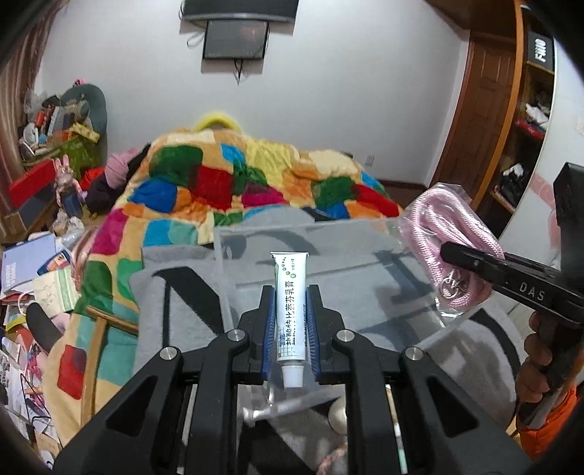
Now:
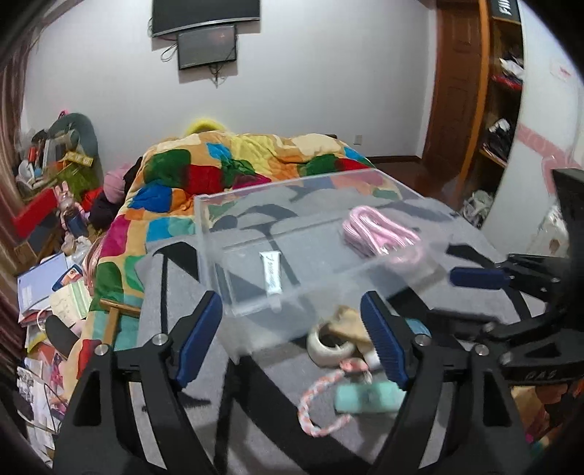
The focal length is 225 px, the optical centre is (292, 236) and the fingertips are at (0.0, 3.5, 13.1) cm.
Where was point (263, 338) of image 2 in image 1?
[282, 401]
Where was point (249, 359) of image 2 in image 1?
[265, 423]
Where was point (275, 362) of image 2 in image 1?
[292, 427]
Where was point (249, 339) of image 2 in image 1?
[267, 400]
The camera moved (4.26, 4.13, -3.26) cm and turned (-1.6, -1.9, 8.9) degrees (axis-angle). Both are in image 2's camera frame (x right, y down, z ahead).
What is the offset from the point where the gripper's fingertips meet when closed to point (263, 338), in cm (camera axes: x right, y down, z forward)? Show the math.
In image 1: (282, 401)
Lens distortion: too large to triangulate
Depth ≈ 16.3 cm
Right of the camera ≈ -2.2 cm
Down from the camera ≈ 8.0 cm
Offset = (right, down, depth) − fingertips = (-2.2, 8.0, 16.3) − (0.0, 3.5, 13.1) = (-2.2, 4.5, 3.2) cm
Would the fingertips close on that exact spot? no
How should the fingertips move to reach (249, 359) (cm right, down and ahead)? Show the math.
In image 1: (265, 423)
Lens distortion: too large to triangulate
Depth ≈ 16.6 cm
Right of the camera ≈ -3.5 cm
Down from the camera ≈ 10.3 cm
Offset = (right, down, depth) − fingertips = (-3.5, 10.3, 16.6) − (0.0, 3.5, 13.1) = (-3.5, 6.8, 3.5) cm
Would the fingertips close on that exact spot? no
